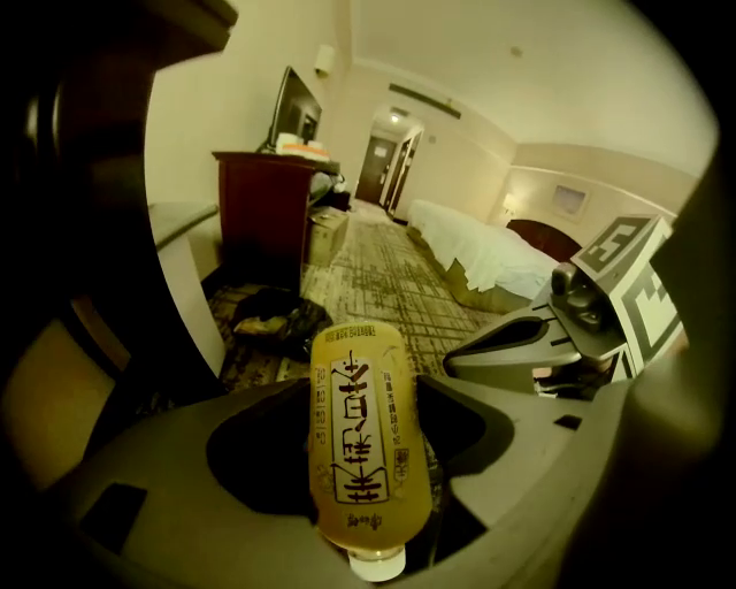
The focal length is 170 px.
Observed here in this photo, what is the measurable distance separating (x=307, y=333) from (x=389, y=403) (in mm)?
606

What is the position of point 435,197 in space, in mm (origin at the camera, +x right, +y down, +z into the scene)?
(1454, -1897, 3167)

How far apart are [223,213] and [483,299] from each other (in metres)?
1.825

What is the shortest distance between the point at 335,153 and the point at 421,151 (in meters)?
1.622

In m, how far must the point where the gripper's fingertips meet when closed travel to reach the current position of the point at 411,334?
0.885

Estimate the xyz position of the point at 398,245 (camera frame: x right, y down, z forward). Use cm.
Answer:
(44.1, -57.1, 217.8)

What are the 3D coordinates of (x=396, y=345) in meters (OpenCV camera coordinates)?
(0.018, 0.031, 0.093)

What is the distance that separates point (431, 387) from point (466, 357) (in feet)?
0.247

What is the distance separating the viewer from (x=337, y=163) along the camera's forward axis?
88.30 inches

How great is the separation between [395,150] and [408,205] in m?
1.860

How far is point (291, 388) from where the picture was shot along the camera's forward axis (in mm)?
72

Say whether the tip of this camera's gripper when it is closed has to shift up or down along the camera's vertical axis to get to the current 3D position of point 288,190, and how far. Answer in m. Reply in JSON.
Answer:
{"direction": "up", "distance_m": 0.447}

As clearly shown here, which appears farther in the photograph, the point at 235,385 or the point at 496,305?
the point at 496,305

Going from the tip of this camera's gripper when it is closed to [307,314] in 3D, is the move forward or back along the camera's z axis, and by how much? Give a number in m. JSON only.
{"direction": "forward", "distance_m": 0.531}

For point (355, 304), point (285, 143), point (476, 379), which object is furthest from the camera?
point (355, 304)

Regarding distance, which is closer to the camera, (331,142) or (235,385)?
(235,385)

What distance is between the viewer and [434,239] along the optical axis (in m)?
1.805

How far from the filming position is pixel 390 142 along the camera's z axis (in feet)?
11.642

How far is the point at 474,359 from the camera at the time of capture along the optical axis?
0.119 meters

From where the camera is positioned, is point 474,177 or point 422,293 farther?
point 474,177

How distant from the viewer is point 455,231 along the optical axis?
4.766ft

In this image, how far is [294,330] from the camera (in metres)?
0.550

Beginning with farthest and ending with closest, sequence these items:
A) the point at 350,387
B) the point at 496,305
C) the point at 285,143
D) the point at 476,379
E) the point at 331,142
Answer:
the point at 331,142 > the point at 496,305 > the point at 285,143 > the point at 476,379 > the point at 350,387

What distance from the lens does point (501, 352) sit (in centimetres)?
10.7

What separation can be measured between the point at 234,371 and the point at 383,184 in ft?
15.952

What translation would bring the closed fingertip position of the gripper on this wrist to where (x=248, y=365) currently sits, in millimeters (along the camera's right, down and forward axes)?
(-444, 233, 446)

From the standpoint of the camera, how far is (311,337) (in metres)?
0.659
